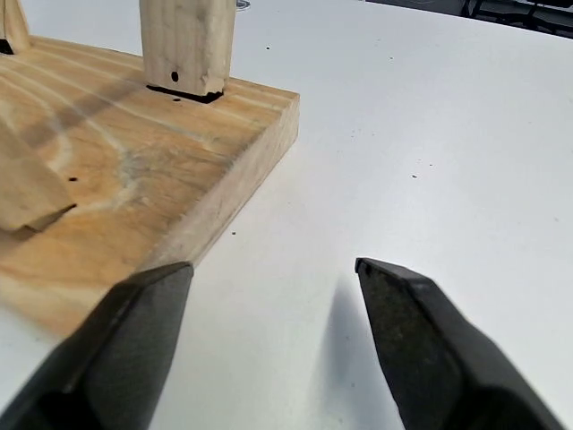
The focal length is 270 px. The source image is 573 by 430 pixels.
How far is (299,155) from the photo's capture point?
0.167 metres

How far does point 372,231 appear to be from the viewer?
0.429ft

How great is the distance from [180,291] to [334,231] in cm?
7.4

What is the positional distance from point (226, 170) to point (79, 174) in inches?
2.34

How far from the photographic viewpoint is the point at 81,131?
131 millimetres

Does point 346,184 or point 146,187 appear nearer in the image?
point 146,187

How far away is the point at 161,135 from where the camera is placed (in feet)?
0.421

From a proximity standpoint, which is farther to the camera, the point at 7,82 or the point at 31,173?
the point at 7,82

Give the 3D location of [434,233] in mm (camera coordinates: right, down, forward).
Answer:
(72, 0, 131)

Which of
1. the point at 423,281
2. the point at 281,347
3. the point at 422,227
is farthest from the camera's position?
the point at 422,227

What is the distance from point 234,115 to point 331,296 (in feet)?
0.347

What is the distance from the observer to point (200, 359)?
0.311 feet

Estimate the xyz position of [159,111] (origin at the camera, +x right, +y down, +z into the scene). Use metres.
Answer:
(-0.065, -0.063, 0.141)

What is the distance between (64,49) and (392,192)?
255mm

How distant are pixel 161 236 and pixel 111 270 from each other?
0.018 meters

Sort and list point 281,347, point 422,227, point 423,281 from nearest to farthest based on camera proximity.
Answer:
1. point 423,281
2. point 281,347
3. point 422,227

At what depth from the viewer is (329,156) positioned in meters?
0.166

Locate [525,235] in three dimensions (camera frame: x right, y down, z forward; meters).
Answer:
(0.117, 0.001, 0.131)

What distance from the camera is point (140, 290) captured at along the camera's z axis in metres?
0.068

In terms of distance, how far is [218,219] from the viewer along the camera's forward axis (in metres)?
0.123

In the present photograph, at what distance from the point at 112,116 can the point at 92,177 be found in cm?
4.8

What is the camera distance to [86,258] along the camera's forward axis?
0.288ft

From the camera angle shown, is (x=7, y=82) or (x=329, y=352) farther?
(x=7, y=82)
